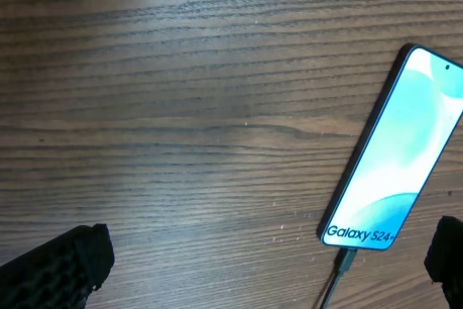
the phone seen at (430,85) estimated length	6 inches.
